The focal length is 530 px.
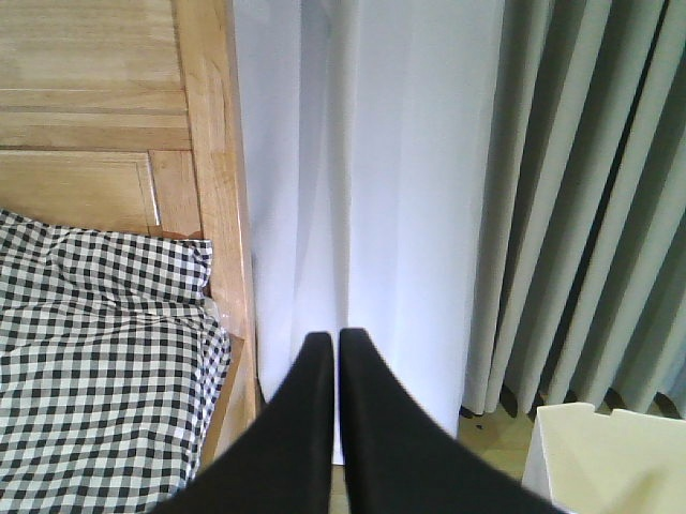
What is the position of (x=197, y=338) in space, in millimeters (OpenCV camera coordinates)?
(-181, 142, 728)

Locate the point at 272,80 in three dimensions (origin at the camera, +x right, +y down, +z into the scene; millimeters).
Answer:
(-93, -247, 853)

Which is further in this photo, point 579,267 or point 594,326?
point 594,326

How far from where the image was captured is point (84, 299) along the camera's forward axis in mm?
755

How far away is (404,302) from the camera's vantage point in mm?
967

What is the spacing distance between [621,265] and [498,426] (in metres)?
0.472

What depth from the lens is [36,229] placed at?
80.3cm

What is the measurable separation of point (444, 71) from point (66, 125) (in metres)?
0.554

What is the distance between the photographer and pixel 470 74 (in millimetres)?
806

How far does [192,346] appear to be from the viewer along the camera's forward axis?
707mm

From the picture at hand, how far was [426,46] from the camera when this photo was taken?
31.31 inches

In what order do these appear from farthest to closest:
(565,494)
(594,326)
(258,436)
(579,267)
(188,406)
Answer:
(594,326), (579,267), (565,494), (188,406), (258,436)

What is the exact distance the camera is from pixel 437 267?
93.7cm

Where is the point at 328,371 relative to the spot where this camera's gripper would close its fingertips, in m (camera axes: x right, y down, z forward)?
(-0.001, -0.005, -0.023)

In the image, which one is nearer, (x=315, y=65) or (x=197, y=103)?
(x=197, y=103)

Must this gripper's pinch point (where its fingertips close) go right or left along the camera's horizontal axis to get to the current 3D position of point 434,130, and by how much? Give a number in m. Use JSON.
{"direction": "right", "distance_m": 0.165}

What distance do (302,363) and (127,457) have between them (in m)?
0.563

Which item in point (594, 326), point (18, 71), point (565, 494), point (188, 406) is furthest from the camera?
point (594, 326)

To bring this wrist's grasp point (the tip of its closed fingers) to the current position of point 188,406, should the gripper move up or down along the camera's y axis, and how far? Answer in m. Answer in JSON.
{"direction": "down", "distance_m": 0.176}

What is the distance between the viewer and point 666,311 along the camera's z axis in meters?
1.140

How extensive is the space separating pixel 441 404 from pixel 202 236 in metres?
0.567

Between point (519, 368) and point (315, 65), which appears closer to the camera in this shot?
point (315, 65)

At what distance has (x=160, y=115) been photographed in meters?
0.745

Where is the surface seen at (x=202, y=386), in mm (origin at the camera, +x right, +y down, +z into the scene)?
(-168, 198, 699)

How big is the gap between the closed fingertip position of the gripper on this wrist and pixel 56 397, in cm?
62.0

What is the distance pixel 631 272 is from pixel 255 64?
83.6 cm

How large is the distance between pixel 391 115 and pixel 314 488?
80.7 cm
